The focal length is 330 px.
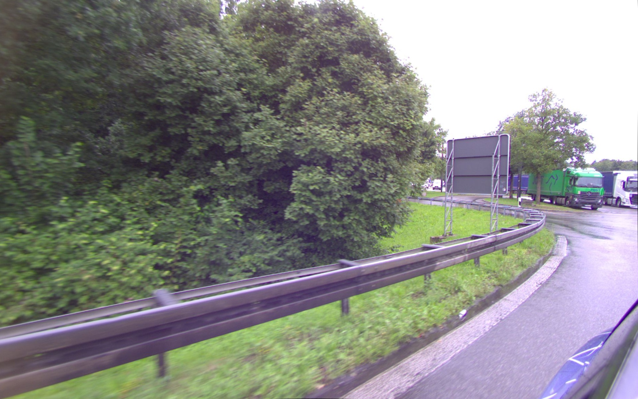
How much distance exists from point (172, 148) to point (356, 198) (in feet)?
18.2

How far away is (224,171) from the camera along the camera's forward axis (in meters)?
7.21

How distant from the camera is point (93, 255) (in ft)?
17.1

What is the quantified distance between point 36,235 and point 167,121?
10.4 feet

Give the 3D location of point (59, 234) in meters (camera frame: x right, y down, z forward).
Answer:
(-4.26, 0.63, 5.52)

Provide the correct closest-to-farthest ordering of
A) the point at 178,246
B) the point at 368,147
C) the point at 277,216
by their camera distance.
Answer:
the point at 178,246 < the point at 368,147 < the point at 277,216

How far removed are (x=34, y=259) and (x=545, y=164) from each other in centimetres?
3490

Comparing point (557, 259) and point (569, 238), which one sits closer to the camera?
point (557, 259)

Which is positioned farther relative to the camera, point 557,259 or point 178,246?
point 557,259

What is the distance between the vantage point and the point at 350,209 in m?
7.30

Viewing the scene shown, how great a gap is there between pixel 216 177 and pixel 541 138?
111ft

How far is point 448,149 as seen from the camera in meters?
14.5

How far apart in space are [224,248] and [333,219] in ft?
7.97

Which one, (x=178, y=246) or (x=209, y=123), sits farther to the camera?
(x=209, y=123)

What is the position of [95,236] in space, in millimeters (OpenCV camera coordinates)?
(-3799, 674, 5710)

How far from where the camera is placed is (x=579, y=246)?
9575 millimetres

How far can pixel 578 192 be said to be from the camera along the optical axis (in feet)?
104

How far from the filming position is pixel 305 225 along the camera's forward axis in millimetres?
7106

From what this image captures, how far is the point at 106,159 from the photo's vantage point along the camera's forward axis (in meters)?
8.09

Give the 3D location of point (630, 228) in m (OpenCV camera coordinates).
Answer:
(14.46, 1.44, 15.09)

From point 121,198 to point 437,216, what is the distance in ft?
74.6

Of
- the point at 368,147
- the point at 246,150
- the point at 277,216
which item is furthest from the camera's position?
the point at 277,216

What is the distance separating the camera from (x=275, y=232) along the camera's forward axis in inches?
342
